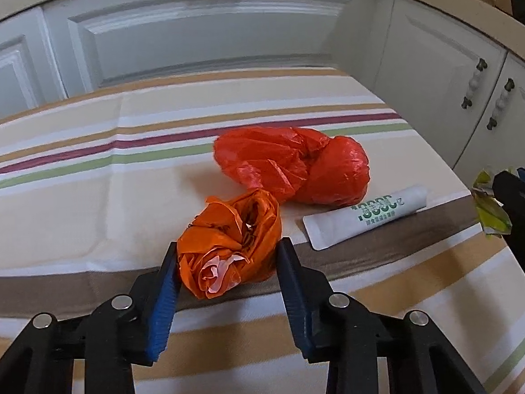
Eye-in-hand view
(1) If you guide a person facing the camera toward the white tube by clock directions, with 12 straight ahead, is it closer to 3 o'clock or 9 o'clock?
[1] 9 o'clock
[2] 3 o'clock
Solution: [1]
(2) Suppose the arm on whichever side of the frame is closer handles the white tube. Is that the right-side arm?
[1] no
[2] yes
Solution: [2]
